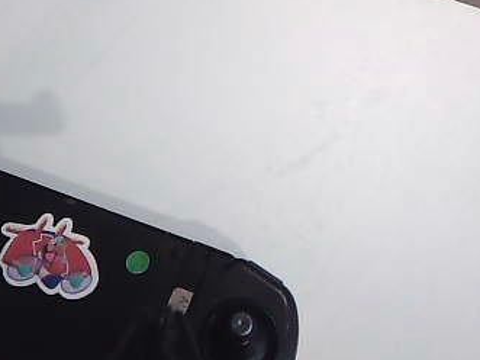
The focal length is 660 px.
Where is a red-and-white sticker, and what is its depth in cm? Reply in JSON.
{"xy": [47, 257], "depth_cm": 28.9}
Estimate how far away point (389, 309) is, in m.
0.293
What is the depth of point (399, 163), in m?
0.325
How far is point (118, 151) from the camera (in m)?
0.341
